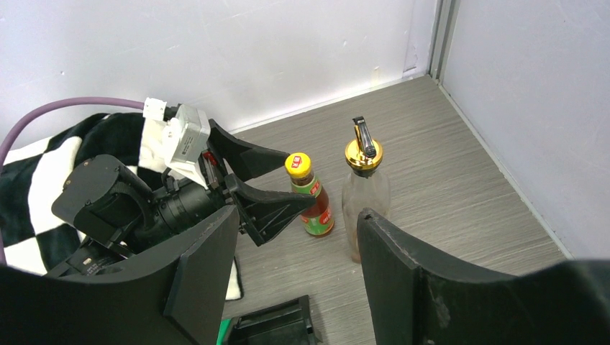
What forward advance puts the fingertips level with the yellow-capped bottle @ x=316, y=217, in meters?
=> 0.169 m or so.
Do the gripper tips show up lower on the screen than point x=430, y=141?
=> Yes.
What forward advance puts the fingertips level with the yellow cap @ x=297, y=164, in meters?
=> 0.177 m or so.
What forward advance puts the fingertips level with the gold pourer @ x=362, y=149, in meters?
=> 0.109 m or so.
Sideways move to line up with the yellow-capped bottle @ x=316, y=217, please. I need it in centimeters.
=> Roughly 2.7 cm to the right for the yellow-capped bottle @ x=316, y=217.
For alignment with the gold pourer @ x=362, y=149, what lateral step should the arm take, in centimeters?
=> Approximately 5.7 cm to the right.
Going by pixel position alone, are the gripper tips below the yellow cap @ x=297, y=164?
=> Yes.
